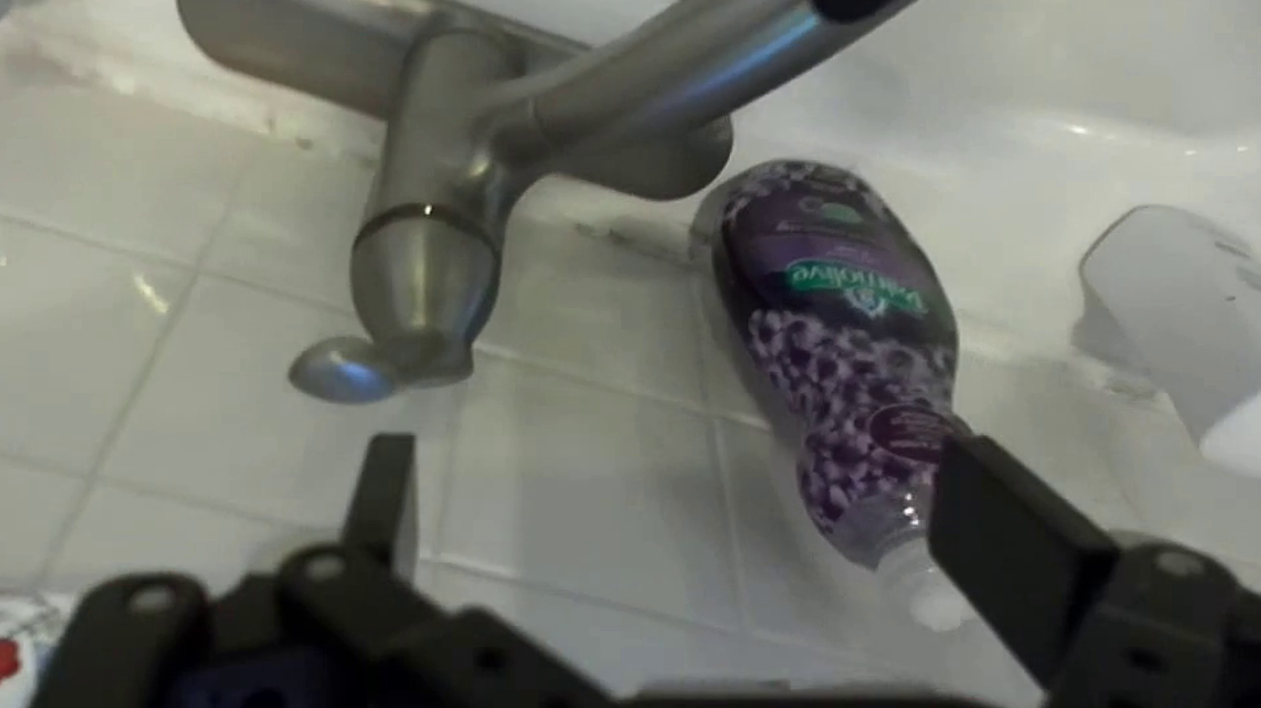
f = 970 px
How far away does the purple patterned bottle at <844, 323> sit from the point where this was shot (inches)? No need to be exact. 15
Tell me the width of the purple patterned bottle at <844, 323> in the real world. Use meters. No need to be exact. 0.08
